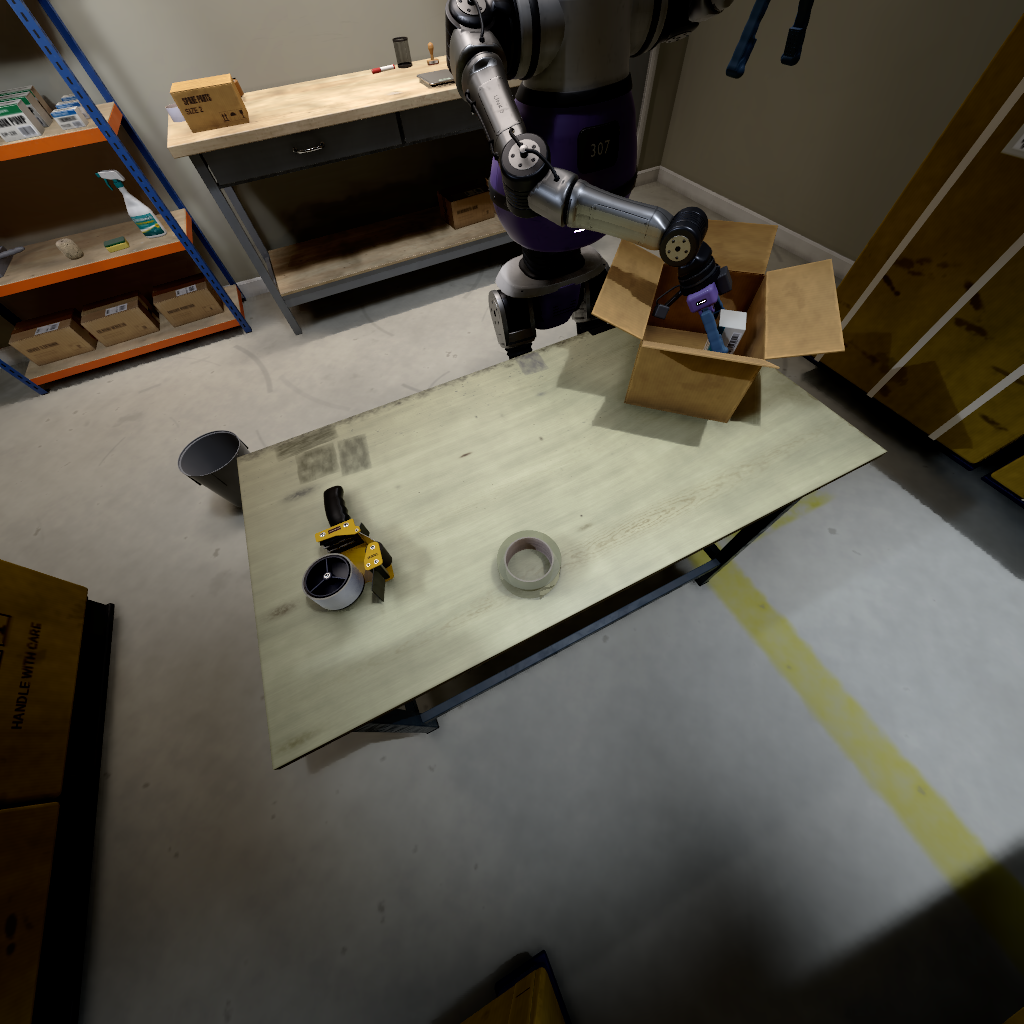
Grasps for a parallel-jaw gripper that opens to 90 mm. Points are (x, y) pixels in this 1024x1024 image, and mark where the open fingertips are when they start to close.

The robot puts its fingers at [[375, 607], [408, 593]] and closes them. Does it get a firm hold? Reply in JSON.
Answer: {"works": false, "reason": "off_balance"}

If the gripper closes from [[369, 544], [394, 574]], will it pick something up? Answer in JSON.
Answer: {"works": false, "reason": "blocked"}

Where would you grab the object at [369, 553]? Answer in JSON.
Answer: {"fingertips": [[364, 572], [395, 558]]}

